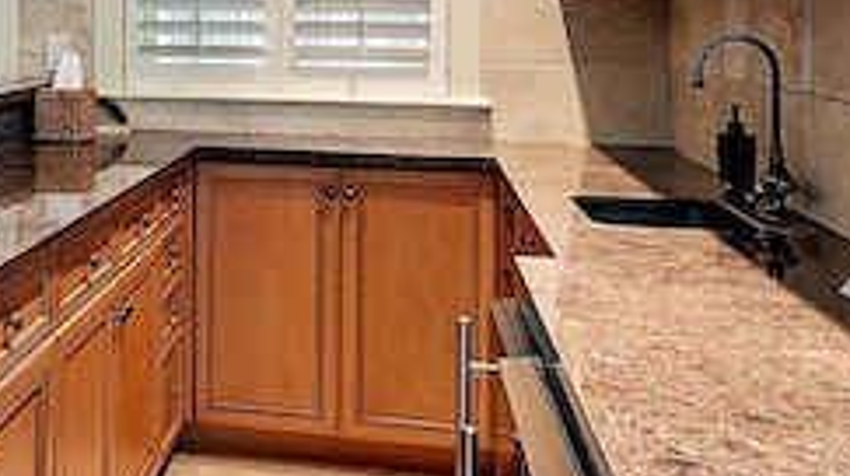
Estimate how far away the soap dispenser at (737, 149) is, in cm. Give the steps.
Edges: (737, 103), (736, 207)
True size: about 22.3 cm
Size in the image = sqrt((737 - 736)^2 + (207 - 103)^2) = 104 px
Focal length: about 1160 px
Depth = focal length * true size / size in the image = 1160 * 22.3 / 104 = 248.7 cm
